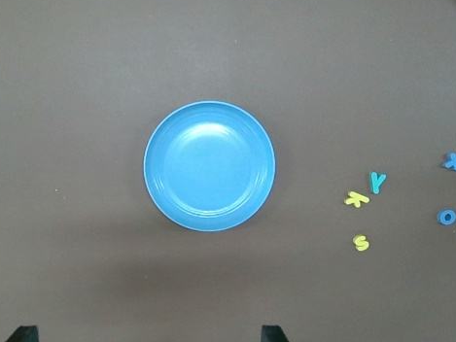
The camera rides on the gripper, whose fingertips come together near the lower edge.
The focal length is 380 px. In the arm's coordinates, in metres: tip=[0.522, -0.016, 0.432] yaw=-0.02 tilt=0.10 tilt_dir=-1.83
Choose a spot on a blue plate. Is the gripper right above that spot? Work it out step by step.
Blue plate: at (209, 167)
Going straight down, the gripper lands at: (175, 179)
Gap right in the image ~ 0.053 m
Gap up in the image ~ 0.018 m
Image right, in the arm's axes = (cos(yaw), sin(yaw)) = (cos(-0.02), sin(-0.02)) = (1.000, -0.020)
Image up, in the arm's axes = (-sin(yaw), cos(yaw)) = (0.020, 1.000)
Move = gap right * image right + gap up * image up = 0.053 * (1.000, -0.020) + 0.018 * (0.020, 1.000) = (0.053, 0.017) m
Goal = tip + move = (0.522, -0.016) + (0.053, 0.017) = (0.575, 0.001) m
Distance to move = sqrt(0.053**2 + 0.017**2) = 0.056 m
Lined up (within 0.02 m)? 0.056 >= 0.02, so no
